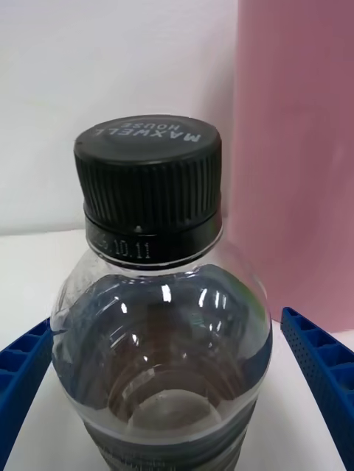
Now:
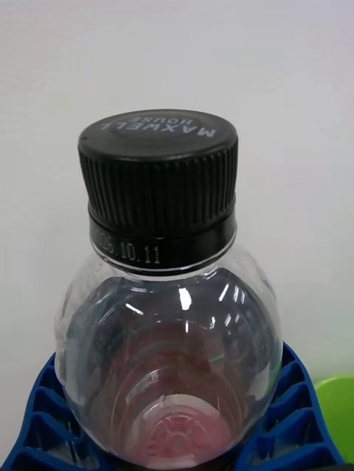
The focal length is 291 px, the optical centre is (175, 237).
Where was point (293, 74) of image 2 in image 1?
out of view
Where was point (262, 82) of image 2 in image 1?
out of view
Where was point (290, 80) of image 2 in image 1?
out of view
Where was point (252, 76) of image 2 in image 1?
out of view
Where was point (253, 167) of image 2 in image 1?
out of view
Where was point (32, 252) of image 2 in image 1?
out of view
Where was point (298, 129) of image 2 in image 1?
out of view
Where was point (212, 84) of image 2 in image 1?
out of view
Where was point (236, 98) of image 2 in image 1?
out of view
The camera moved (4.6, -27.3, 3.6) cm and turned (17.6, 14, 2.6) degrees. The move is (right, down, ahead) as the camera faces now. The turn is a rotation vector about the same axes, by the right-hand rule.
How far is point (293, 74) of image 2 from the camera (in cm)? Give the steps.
In image 1: out of view, so can't triangulate
Estimated depth ≈ 20.0 cm
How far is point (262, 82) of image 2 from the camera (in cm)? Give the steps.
In image 1: out of view, so can't triangulate
Estimated depth ≈ 19.7 cm
